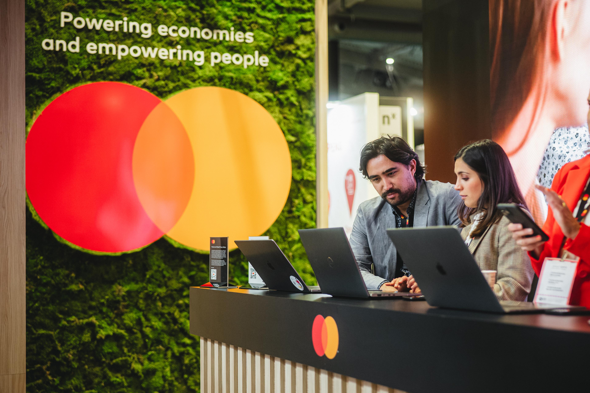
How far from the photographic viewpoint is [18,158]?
3238 mm

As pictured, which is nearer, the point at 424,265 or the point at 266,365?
the point at 424,265

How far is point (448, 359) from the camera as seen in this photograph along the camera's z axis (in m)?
1.32

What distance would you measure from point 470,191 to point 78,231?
7.64ft

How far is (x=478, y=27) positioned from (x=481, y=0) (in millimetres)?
196

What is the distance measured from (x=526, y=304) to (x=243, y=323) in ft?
3.71

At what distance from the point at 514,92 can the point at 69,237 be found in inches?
117

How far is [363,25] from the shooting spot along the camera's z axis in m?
6.66

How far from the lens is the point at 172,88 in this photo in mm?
3561

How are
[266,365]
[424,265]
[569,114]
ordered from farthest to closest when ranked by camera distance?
[569,114], [266,365], [424,265]

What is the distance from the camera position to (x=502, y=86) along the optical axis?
3631mm

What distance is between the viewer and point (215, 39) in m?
3.68

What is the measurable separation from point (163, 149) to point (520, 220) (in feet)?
8.23

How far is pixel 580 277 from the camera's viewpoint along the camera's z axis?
6.32 ft

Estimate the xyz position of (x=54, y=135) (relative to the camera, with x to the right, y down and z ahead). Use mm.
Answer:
(-1466, -372, 3303)

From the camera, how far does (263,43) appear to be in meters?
3.79

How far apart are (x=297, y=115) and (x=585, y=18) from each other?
1.86 metres

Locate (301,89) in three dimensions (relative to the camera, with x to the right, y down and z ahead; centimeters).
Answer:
(5, -76, 384)

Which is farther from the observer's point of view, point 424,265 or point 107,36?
point 107,36

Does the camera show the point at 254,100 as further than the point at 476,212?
Yes

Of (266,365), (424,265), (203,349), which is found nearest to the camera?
(424,265)

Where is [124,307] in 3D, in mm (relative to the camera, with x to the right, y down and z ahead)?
(-1067, 695, 3396)

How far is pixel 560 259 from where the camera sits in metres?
1.57
